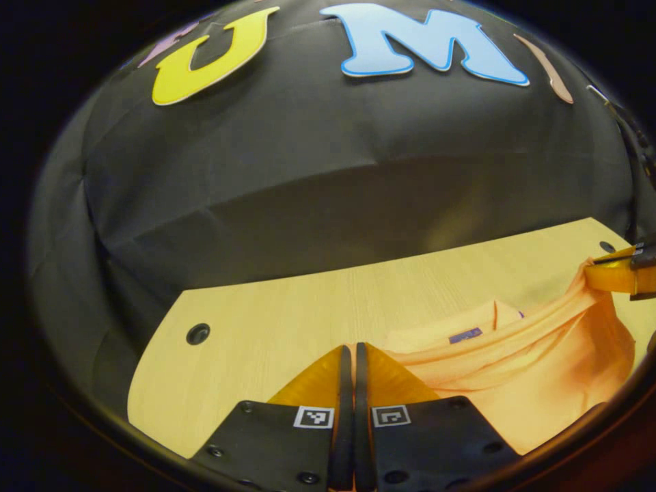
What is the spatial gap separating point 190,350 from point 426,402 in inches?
13.89

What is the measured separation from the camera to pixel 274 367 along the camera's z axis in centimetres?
22.0

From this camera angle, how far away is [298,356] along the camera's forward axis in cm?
23.1

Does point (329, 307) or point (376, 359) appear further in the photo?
point (329, 307)

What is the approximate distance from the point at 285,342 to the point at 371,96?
0.399 m

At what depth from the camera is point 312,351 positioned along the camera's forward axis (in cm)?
23.4

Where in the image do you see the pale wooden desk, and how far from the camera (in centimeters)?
(270, 321), 30.0 centimeters

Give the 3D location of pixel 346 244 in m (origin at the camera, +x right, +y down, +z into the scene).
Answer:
(0.031, -0.002, 0.373)

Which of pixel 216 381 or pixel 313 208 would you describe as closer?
pixel 216 381

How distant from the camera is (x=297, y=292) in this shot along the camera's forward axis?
0.352 metres

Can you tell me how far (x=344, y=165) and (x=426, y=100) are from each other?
6.70 inches

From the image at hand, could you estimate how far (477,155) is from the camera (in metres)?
0.260

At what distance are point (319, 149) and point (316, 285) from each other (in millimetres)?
245

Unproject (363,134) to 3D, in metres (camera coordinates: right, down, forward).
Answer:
(0.047, -0.182, 0.272)

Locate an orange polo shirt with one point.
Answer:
[529,369]

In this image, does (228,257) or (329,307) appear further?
(228,257)

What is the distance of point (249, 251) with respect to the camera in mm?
390

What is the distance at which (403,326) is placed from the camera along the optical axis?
0.772 feet

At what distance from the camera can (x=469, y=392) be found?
0.422ft
